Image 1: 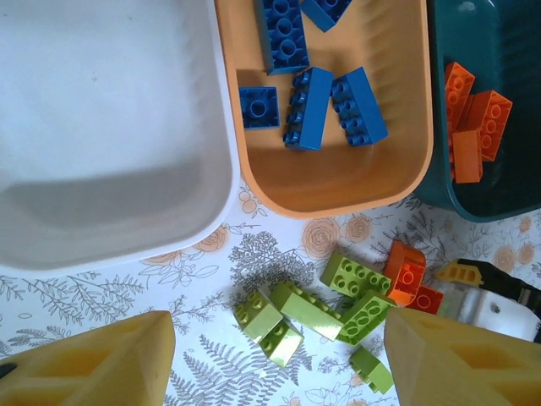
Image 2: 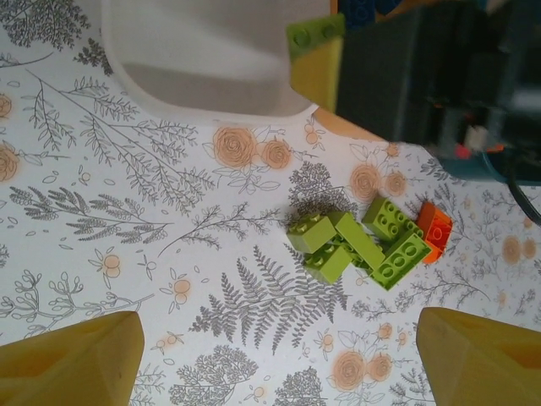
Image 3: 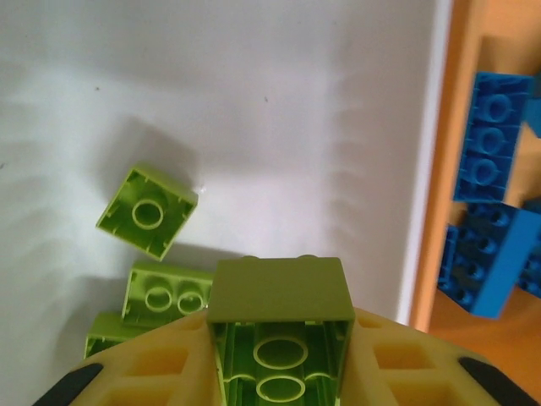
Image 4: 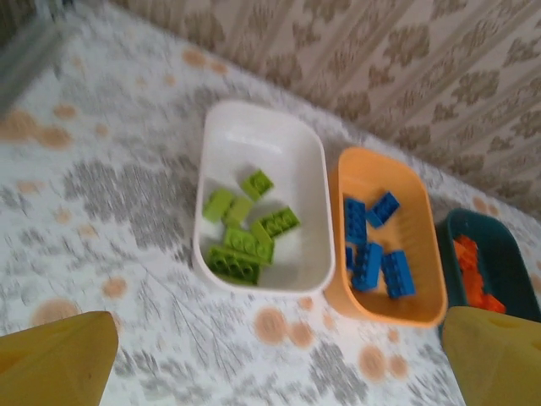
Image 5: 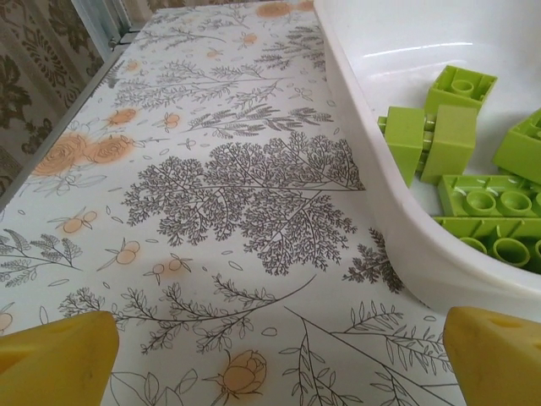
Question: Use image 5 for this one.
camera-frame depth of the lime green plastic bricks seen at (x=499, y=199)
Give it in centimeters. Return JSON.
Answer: {"result_cm": 16.2}

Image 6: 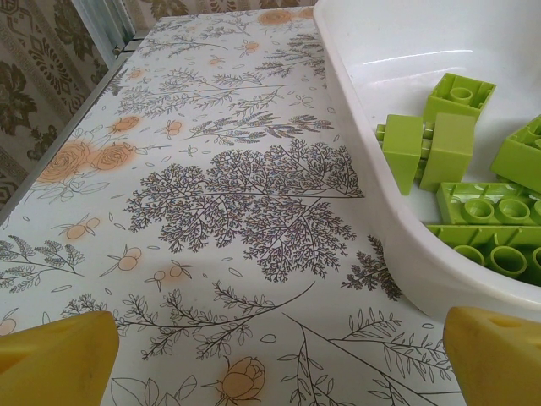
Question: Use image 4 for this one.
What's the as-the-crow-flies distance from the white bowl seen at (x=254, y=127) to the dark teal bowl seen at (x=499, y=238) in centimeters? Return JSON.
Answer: {"result_cm": 45.7}

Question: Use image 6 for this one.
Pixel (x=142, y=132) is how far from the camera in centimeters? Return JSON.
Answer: {"result_cm": 26.2}

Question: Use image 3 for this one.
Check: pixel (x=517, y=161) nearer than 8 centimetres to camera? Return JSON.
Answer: {"result": false}

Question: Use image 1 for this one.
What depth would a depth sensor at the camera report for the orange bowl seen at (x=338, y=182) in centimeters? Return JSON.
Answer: {"result_cm": 30.7}

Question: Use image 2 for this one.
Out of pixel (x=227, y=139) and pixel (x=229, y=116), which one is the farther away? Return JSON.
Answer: {"result": "pixel (x=227, y=139)"}

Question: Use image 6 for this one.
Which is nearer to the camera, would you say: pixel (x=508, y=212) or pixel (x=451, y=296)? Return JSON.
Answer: {"result": "pixel (x=451, y=296)"}

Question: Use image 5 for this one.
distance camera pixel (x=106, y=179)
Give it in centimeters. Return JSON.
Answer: {"result_cm": 22.4}

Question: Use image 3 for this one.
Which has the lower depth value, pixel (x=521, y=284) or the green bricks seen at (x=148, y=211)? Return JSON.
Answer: {"result": "green bricks seen at (x=148, y=211)"}

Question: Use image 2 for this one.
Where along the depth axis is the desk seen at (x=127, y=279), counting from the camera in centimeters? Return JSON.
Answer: {"result_cm": 25.6}

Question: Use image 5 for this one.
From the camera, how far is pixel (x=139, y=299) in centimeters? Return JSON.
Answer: {"result_cm": 16.7}

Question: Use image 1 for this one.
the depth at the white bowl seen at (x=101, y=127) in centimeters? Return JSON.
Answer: {"result_cm": 24.3}

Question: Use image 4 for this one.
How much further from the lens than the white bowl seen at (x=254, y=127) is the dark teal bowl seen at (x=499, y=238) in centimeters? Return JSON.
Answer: {"result_cm": 10.0}

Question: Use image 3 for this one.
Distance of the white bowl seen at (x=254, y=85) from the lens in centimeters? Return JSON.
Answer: {"result_cm": 16.0}

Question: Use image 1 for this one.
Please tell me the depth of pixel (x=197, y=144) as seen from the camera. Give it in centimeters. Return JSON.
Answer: {"result_cm": 26.5}

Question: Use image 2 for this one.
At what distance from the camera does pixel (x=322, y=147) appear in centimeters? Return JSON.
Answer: {"result_cm": 33.2}

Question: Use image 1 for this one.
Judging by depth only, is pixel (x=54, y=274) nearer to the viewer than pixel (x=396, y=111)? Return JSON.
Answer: {"result": true}

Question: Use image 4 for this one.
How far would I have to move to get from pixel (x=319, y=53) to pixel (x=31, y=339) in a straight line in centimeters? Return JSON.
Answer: {"result_cm": 53.7}

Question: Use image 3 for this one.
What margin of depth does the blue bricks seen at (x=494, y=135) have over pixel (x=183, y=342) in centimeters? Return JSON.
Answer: {"result_cm": 9.5}

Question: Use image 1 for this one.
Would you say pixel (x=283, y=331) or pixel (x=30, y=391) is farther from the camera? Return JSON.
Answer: {"result": "pixel (x=283, y=331)"}

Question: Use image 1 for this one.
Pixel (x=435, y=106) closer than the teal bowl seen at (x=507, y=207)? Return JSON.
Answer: {"result": true}

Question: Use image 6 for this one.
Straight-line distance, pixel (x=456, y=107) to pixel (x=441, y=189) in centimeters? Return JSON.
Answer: {"result_cm": 6.1}

